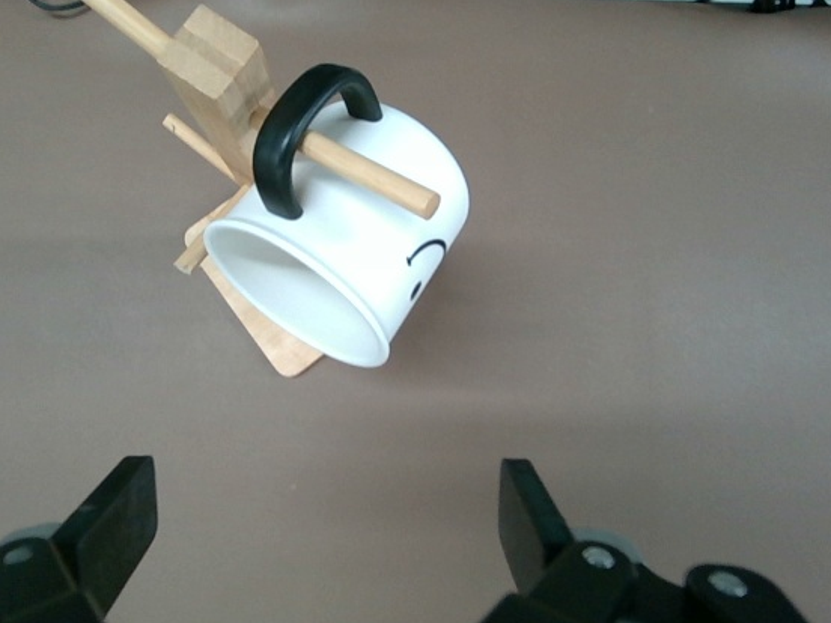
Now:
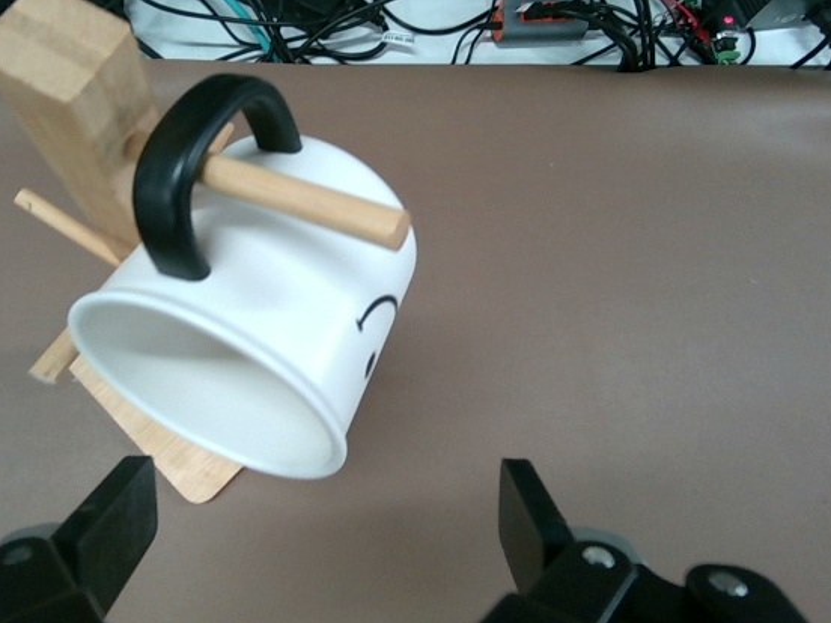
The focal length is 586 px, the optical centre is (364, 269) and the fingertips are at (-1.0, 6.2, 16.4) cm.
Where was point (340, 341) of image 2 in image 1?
[391, 272]
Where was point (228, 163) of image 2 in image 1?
[320, 139]
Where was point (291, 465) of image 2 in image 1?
[354, 359]
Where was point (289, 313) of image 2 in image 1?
[356, 248]
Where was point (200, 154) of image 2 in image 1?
[302, 130]
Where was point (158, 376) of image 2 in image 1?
[263, 278]
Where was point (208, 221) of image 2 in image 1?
[304, 174]
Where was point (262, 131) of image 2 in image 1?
[352, 105]
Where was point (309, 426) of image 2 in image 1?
[366, 333]
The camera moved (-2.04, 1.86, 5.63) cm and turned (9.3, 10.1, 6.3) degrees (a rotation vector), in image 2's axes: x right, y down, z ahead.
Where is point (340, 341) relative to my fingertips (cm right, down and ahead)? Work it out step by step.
In image 1: (391, 272)
Lens distortion: small
With the camera's turn undone = (391, 272) rotated by (-9.3, -10.1, -6.3) degrees = (292, 371)
Shift in x = 292 - 340 = -48 px
Pixels from centre = 292 - 364 = -72 px
Depth = (focal length · move right - pixels from centre · move ahead) / shift = (586 · (-2.04) - (-72) · 5.63) / (-48) = (-1195.44 - (-405.36)) / (-48) = -790.08 / (-48) = 16.5 cm
Right of the camera = (x - centre x) · depth / focal length = (340 - 364) · 16.5 / 586 = -0.7 cm
Down from the camera = (y - centre y) · depth / focal length = (341 - 269) · 16.5 / 586 = 2.0 cm
From the fingertips = (right, down, depth) - fingertips = (-0.7, 2.0, 16.5) - (-1.0, 6.2, 16.4) = (0.3, -4.2, 0.1) cm
Would the fingertips close on that exact spot? no
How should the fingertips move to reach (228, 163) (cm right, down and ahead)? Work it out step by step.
In image 1: (320, 139)
Lens distortion: small
With the camera's turn undone = (320, 139) rotated by (-9.3, -10.1, -6.3) degrees = (207, 245)
Shift in y = 245 - 163 = 82 px
Pixels from centre = 245 - 269 = -24 px
Depth = (focal length · move down - pixels from centre · move ahead) / shift = (586 · 1.86 - (-24) · 5.63) / 82 = (1089.96 - (-135.12)) / 82 = 1225.08 / 82 = 14.9 cm
Right of the camera = (x - centre x) · depth / focal length = (228 - 364) · 14.9 / 586 = -3.5 cm
Down from the camera = (y - centre y) · depth / focal length = (163 - 269) · 14.9 / 586 = -2.7 cm
From the fingertips = (right, down, depth) - fingertips = (-3.5, -2.7, 14.9) - (-1.0, 6.2, 16.4) = (-2.5, -8.9, -1.5) cm
Would the fingertips close on that exact spot? no
